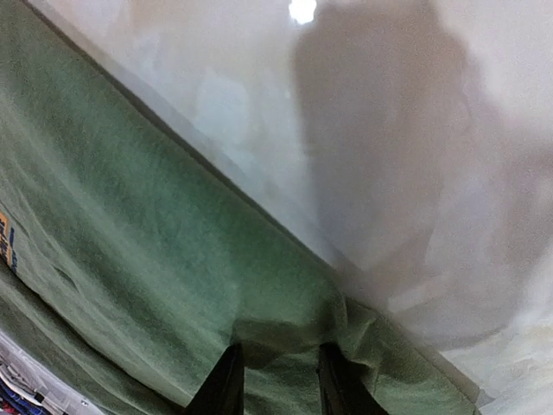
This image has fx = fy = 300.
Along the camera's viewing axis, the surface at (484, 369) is 4 in out.
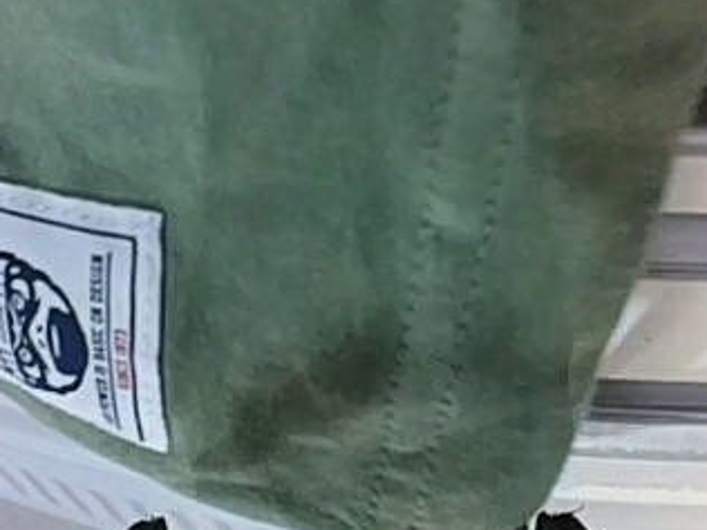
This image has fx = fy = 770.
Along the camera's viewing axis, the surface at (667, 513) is 5 in out.
